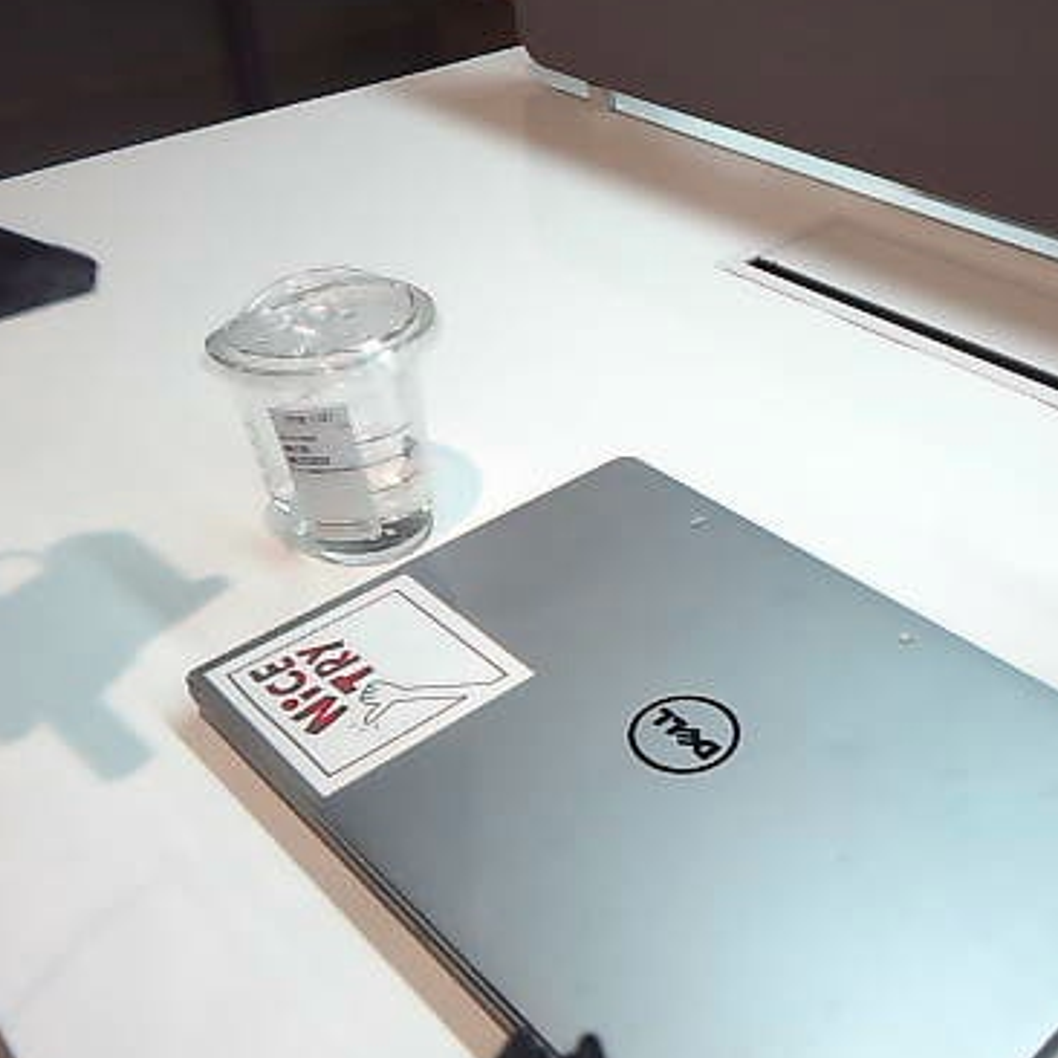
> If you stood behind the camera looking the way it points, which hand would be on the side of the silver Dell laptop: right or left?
right
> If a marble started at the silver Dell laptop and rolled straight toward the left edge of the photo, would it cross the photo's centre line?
yes
